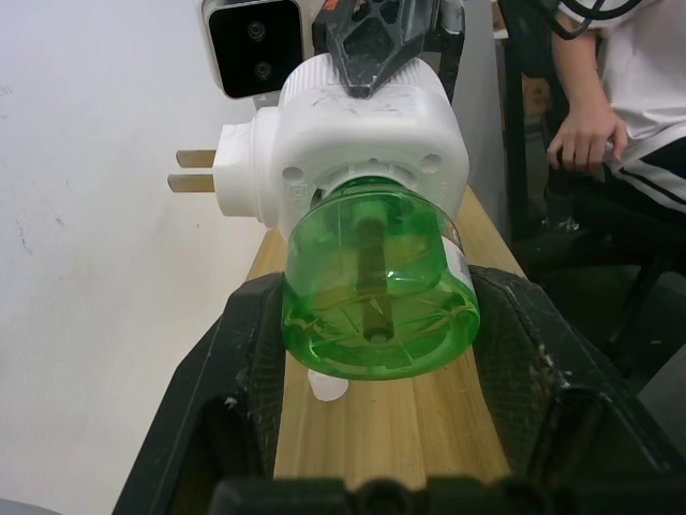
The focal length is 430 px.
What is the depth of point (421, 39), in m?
0.117
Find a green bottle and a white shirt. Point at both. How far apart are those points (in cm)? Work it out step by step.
Green bottle: pixel (379, 299), depth ≈ 8.3 cm
White shirt: pixel (629, 48), depth ≈ 75.9 cm
Difference across the image ≈ 64.1 cm
Depth difference = 75.9 - 8.3 = 67.6 cm
Straight-line distance = √(difference across the image² + depth difference²) = √(64.1² + 67.6²) = 93.2 cm
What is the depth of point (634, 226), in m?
0.849
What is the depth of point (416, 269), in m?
0.084
